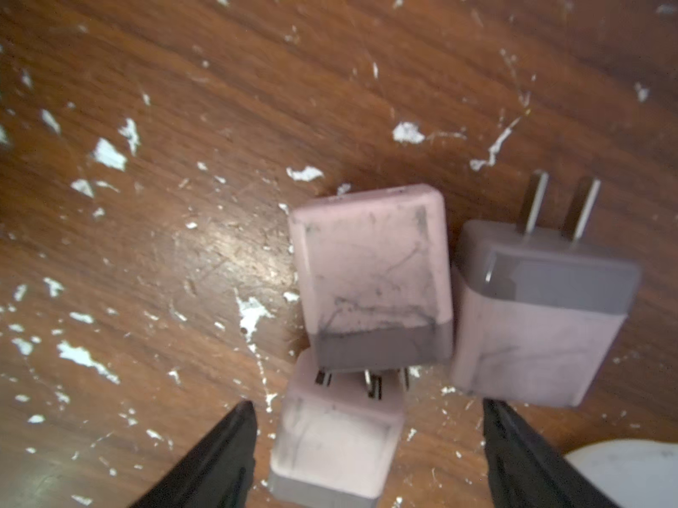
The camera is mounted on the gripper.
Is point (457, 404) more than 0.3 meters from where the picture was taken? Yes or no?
No.

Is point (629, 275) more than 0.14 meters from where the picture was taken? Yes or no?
No.

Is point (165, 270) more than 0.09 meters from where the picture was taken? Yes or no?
Yes.

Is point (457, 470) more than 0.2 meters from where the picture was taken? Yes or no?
No.

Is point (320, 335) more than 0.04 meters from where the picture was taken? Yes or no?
Yes.

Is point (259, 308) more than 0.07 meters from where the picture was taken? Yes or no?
Yes.

